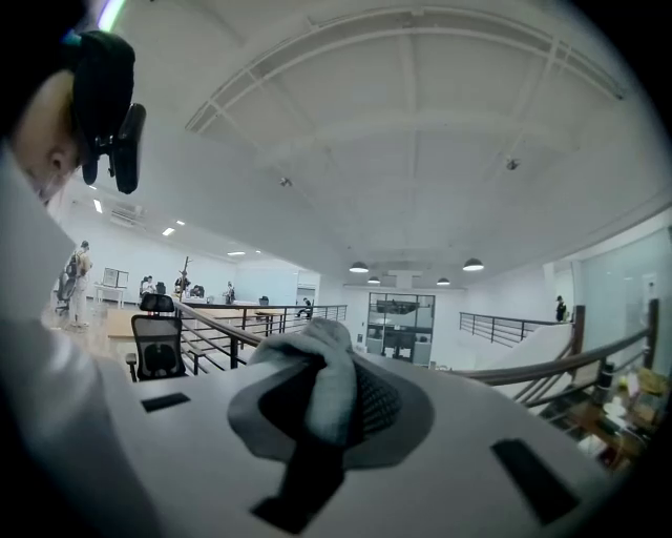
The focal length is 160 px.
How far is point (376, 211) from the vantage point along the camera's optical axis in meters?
3.700

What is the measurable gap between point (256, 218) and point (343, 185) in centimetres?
185.8

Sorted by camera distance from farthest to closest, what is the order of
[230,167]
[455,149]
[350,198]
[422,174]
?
[350,198]
[422,174]
[230,167]
[455,149]

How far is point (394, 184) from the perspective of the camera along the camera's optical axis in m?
2.876

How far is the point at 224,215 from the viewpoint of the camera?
2.306 m

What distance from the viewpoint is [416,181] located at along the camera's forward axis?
2.693 m

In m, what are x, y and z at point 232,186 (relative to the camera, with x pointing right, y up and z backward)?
(-1.830, 1.503, -2.287)

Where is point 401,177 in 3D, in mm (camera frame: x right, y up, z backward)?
(1243, 1841, -2677)

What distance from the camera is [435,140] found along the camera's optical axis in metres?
1.794

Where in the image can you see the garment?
(334, 387)

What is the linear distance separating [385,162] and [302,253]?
9.496 ft

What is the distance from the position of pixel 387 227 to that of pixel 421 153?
223.9cm

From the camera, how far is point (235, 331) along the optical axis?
3.489 feet

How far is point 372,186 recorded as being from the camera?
2.992 meters

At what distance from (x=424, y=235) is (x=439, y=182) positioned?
1905mm

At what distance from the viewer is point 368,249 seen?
5505 millimetres

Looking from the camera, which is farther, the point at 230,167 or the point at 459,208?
the point at 459,208
